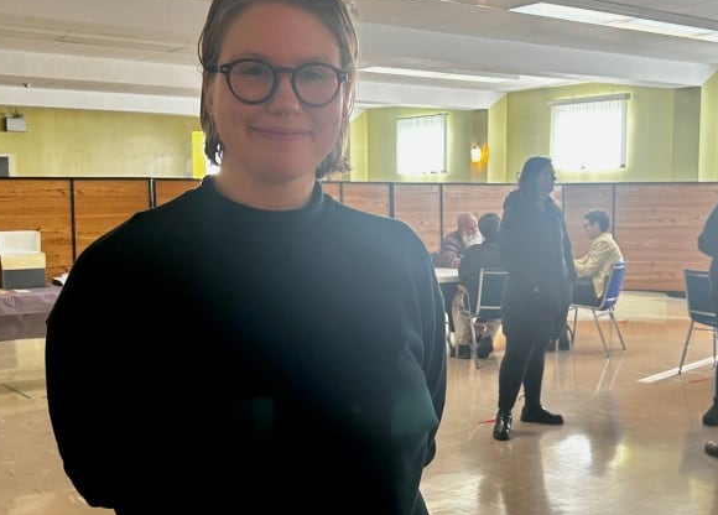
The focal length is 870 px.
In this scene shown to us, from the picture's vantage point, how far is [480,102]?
15.0 m

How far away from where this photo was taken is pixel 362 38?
9.06m

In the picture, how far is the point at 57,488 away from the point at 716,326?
12.0 feet

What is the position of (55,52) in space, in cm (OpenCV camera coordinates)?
(-355, -240, 1043)

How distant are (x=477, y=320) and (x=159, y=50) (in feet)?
17.9

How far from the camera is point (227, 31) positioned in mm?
959

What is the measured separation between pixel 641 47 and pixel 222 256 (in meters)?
10.1

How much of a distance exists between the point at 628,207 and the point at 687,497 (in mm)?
7725

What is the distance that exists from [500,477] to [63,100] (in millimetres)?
11652

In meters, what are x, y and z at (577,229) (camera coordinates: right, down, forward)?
(2.87, -0.37, 11.35)

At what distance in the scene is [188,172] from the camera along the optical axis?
16.3m

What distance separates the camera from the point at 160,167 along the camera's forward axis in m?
15.9

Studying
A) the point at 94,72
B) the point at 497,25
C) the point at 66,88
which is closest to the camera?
the point at 497,25

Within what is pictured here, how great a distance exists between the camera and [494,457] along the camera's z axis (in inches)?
172

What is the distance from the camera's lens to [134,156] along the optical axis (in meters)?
15.6

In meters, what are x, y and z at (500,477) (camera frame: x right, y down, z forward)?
(0.67, 1.03, 4.08)

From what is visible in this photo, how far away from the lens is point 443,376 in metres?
1.16

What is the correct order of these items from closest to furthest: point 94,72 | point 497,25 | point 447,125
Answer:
1. point 497,25
2. point 94,72
3. point 447,125

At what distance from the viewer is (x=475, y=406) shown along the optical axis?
5435 millimetres

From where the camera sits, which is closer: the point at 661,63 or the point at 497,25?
the point at 497,25

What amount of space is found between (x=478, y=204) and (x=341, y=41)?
30.3 ft

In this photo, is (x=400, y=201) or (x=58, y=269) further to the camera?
(x=400, y=201)

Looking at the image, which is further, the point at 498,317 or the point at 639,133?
the point at 639,133
